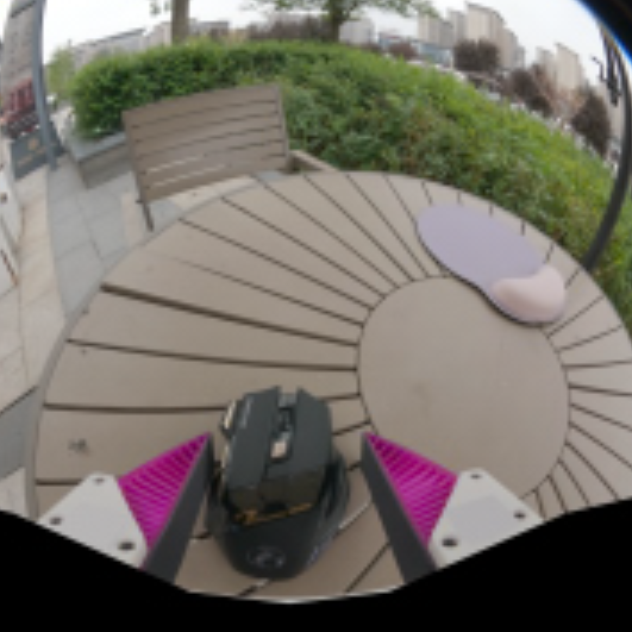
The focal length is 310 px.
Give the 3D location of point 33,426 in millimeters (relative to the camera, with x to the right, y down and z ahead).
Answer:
(-239, 96, 168)

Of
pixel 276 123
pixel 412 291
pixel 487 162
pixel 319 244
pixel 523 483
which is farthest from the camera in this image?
pixel 487 162

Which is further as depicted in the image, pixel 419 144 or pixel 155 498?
pixel 419 144

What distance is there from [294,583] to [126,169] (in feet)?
10.02

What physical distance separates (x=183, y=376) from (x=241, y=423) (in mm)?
86

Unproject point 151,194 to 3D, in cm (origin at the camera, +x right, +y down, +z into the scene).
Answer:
(-44.4, -33.9, 72.7)

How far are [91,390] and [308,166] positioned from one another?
0.84 m

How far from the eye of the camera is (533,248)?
1.375 feet

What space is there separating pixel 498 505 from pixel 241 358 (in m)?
0.21

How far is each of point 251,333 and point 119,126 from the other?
316.7cm

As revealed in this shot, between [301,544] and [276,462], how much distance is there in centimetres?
4.9

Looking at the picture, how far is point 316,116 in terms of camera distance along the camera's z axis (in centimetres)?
192.3

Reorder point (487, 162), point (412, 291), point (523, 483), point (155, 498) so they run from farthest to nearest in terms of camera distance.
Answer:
point (487, 162), point (412, 291), point (523, 483), point (155, 498)

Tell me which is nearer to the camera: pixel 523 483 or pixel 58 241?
pixel 523 483

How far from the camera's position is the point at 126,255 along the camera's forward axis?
31.7cm

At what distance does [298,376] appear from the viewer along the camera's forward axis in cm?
23.8

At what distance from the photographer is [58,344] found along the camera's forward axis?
228 millimetres

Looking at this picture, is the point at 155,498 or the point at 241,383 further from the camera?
the point at 241,383

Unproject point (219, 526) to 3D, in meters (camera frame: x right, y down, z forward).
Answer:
(-0.050, 0.114, 0.135)

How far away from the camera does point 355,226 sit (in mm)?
383

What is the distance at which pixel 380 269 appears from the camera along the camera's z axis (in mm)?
330

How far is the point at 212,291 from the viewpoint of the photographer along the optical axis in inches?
11.39

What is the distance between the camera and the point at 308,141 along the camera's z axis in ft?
6.73
